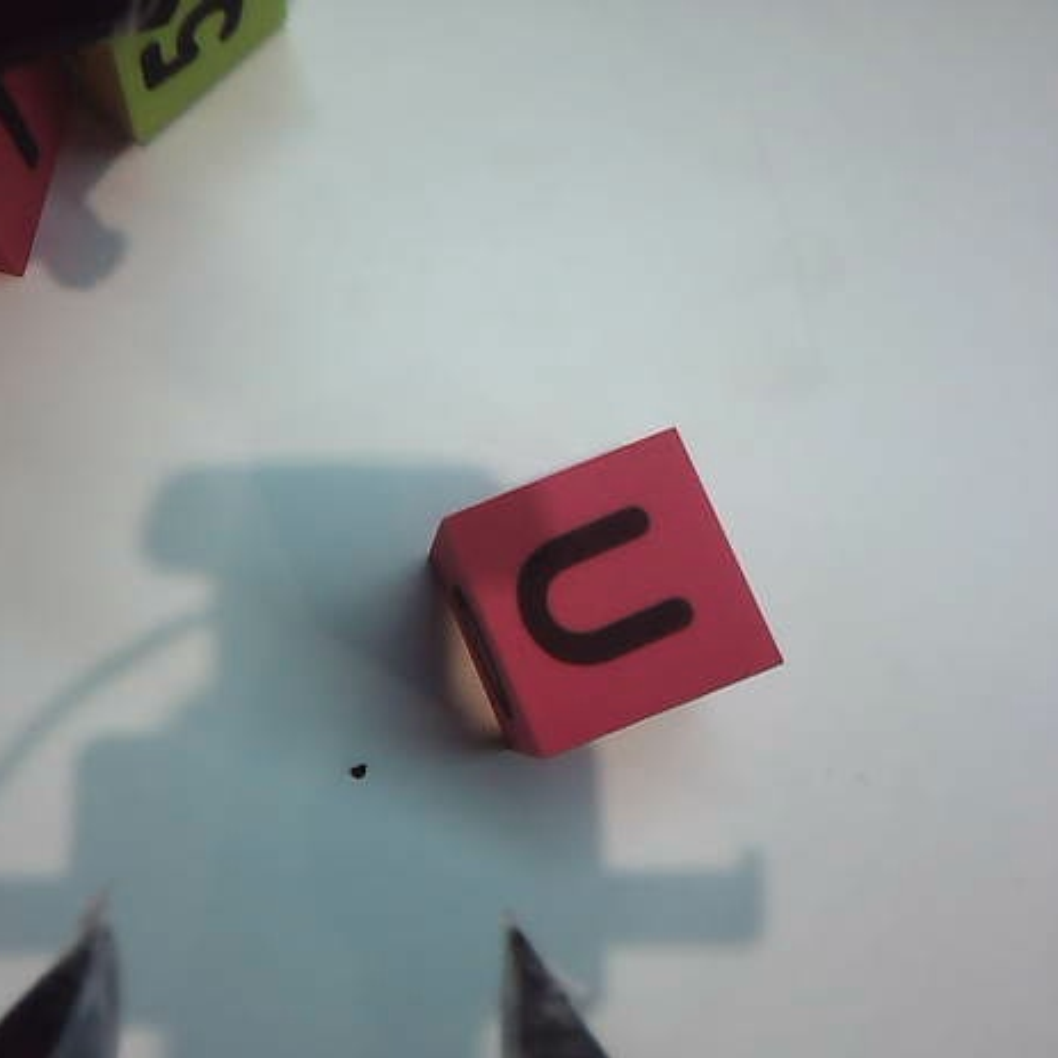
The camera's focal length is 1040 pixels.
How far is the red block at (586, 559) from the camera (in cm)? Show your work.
Actual size ≈ 4.8 cm
Endpoints: (552, 476), (649, 713)
Size in the image = √((649 - 552)² + (713 - 476)²) = 256 px
Distance = focal length · actual size / size in the image = 1040 · 4.8 / 256 = 19.5 cm
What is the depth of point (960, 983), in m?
0.24
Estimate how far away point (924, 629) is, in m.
0.25
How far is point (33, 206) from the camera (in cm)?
25.3
